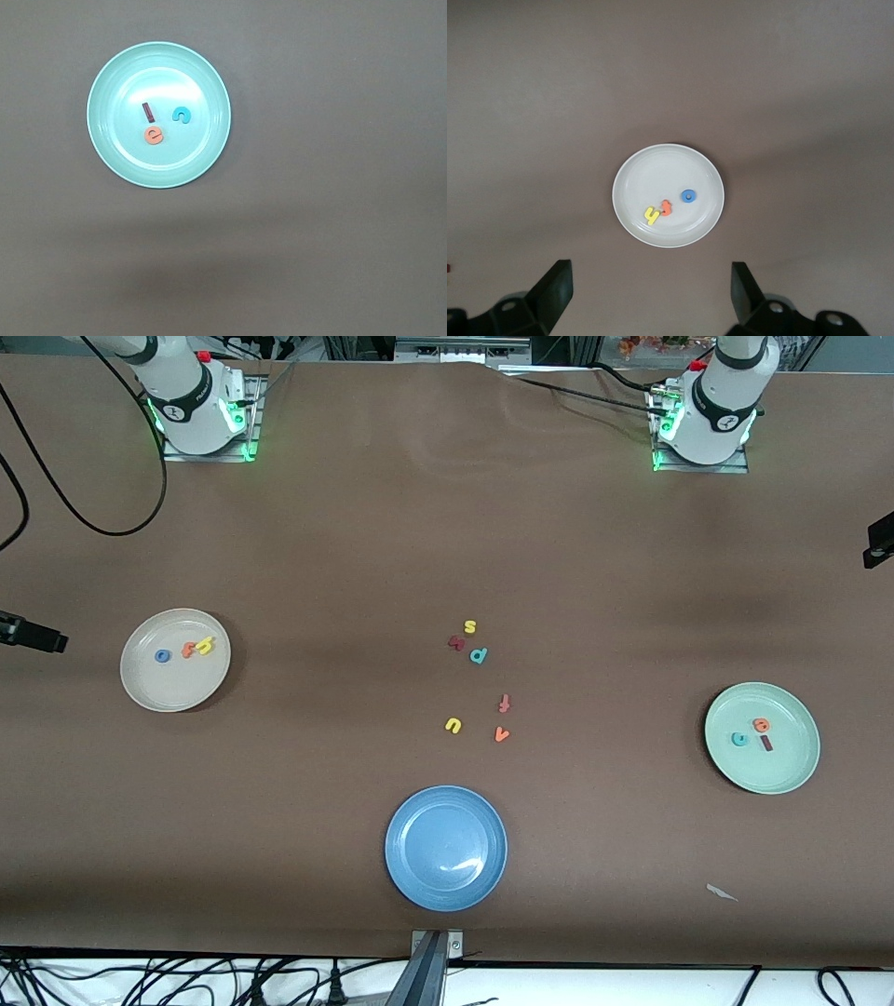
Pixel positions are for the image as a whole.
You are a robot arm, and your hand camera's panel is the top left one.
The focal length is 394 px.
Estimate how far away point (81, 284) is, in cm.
60.4
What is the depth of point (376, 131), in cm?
57.0
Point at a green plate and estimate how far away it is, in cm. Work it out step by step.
Position in the image: (114, 84)
Endpoints: (158, 41), (158, 188)
Size in pixels = 188 - 41 = 147 px
True size ~ 19.8 cm
Depth = focal length * true size / size in pixels = 394 * 19.8 / 147 = 53.1 cm
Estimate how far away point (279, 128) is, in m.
0.568
